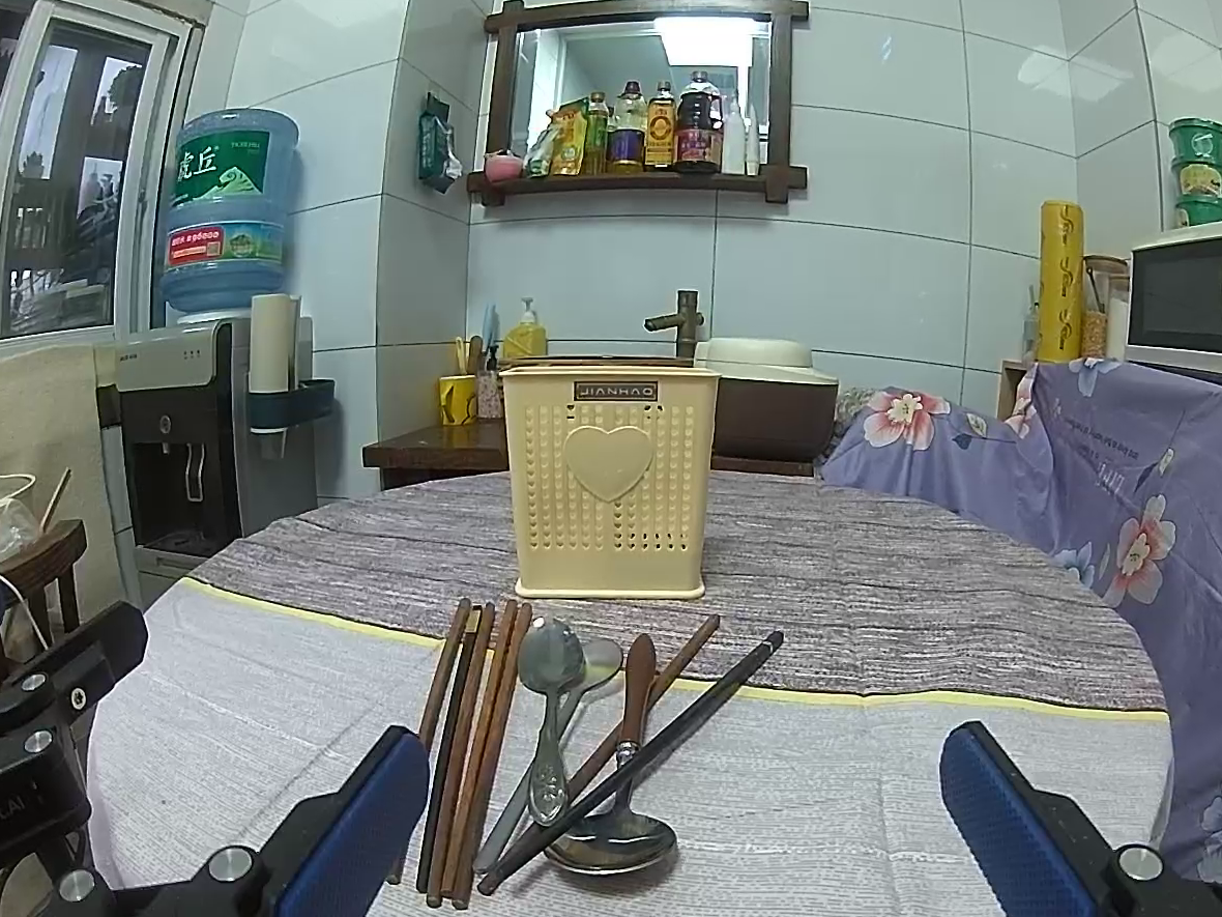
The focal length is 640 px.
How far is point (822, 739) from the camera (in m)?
0.28
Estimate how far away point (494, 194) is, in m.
1.29
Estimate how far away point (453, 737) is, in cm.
27.4
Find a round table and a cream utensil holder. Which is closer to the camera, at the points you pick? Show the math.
Round table: at (785, 915), depth ~ 18.4 cm
Cream utensil holder: at (614, 490), depth ~ 41.9 cm
Comparison: 18.4 < 41.9
Answer: round table
